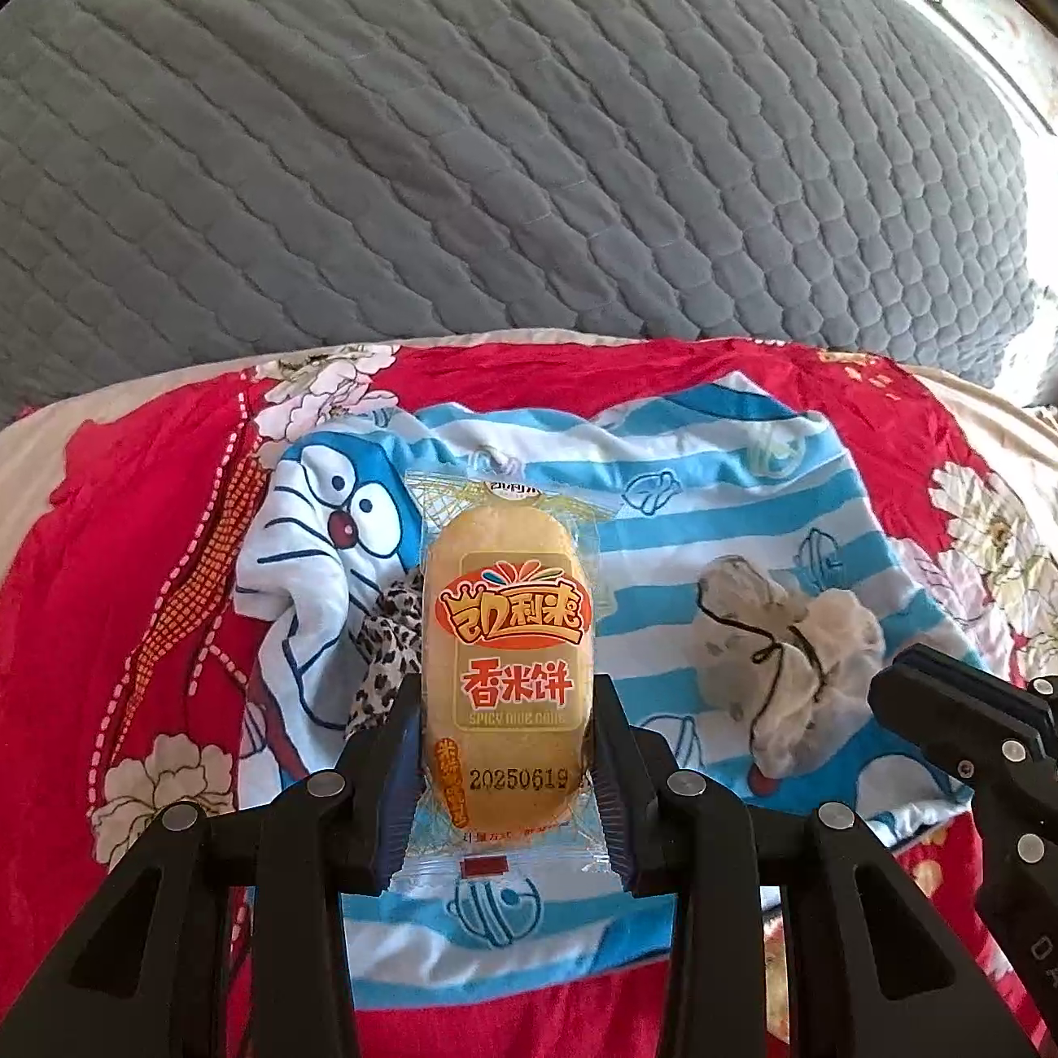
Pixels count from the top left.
The physical width of the yellow snack at <508, 601> comes out to 3.7 centimetres.
Going straight from the yellow snack at <508, 601> to the grey quilted cover at <421, 207> covers 37.7 centimetres.
